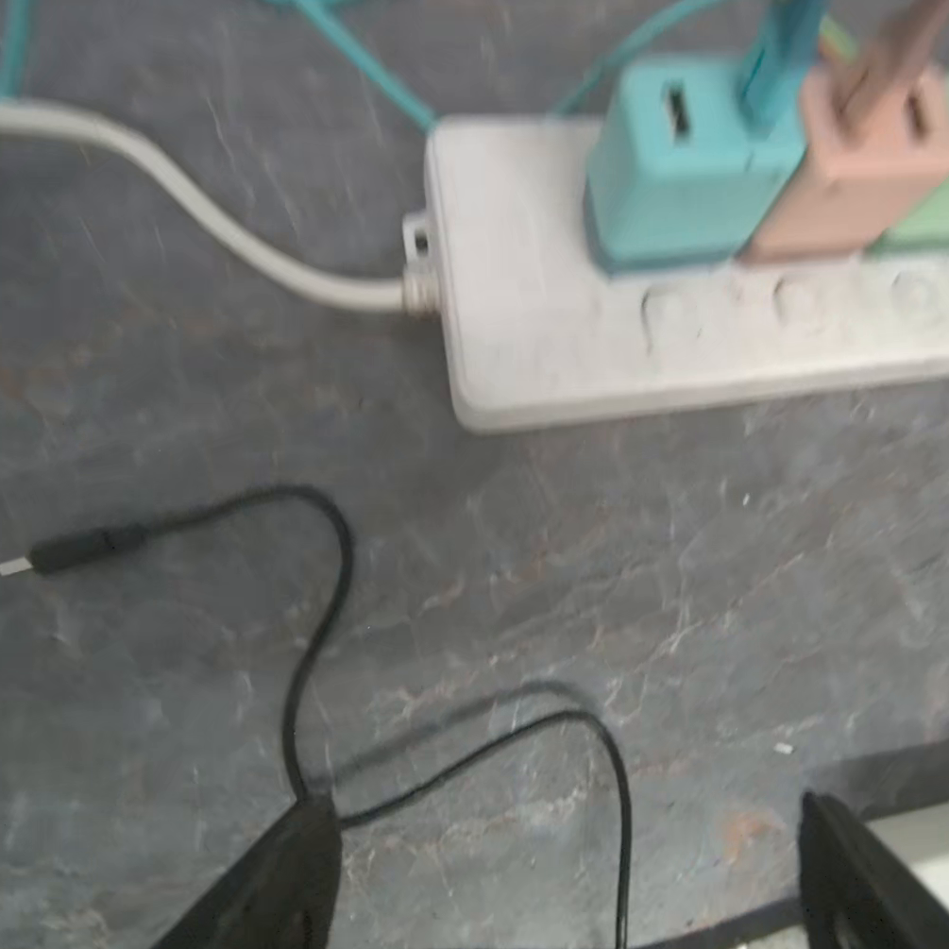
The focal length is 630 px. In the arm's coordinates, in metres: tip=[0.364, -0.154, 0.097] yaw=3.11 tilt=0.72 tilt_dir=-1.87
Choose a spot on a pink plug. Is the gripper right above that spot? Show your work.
Pink plug: pixel (866, 169)
Spot straight below the gripper: (500, 719)
Offset right in the picture ≈ 0.073 m
Offset up in the picture ≈ 0.120 m
Picture right, in the arm's axes = (cos(yaw), sin(yaw)) = (cos(3.11), sin(3.11)) = (-1.000, 0.032)
Picture up, in the arm's axes = (-sin(yaw), cos(yaw)) = (-0.032, -1.000)
Move = offset right * picture right + offset up * picture up = 0.073 * (-1.000, 0.032) + 0.120 * (-0.032, -1.000) = (-0.077, -0.118) m
Target = tip + move = (0.364, -0.154) + (-0.077, -0.118) = (0.287, -0.272) m
Distance to move = sqrt((-0.077)^2 + (-0.118)^2) = 0.141 m
Lined up (within 0.02 m)? 0.141 >= 0.02, so no
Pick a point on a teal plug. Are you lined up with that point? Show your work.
Teal plug: pixel (679, 169)
Spot straight below the gripper: (500, 719)
Offset right in the picture ≈ 0.026 m
Offset up in the picture ≈ 0.113 m
Picture right, in the arm's axes = (cos(yaw), sin(yaw)) = (cos(3.11), sin(3.11)) = (-1.000, 0.032)
Picture up, in the arm's axes = (-sin(yaw), cos(yaw)) = (-0.032, -1.000)
Move = offset right * picture right + offset up * picture up = 0.026 * (-1.000, 0.032) + 0.113 * (-0.032, -1.000) = (-0.030, -0.112) m
Target = tip + move = (0.364, -0.154) + (-0.030, -0.112) = (0.334, -0.266) m
Distance to move = sqrt((-0.030)^2 + (-0.112)^2) = 0.116 m
Lined up (within 0.02 m)? 0.116 >= 0.02, so no
